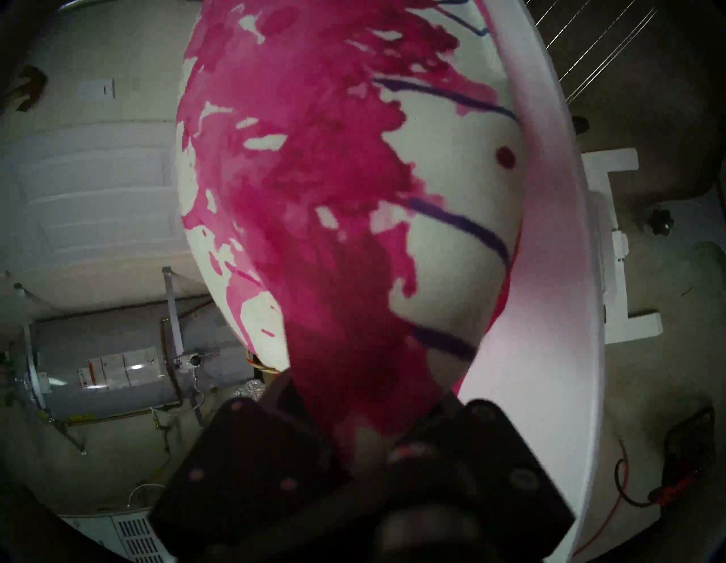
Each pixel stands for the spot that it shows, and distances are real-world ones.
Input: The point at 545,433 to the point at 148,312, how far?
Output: around 193.2 centimetres
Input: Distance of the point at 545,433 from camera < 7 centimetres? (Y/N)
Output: N
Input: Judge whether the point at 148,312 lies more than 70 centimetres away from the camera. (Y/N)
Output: Y
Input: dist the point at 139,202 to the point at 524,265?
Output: around 137.4 centimetres
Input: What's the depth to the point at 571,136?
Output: around 13.4 centimetres
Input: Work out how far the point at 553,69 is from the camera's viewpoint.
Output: around 13.5 centimetres
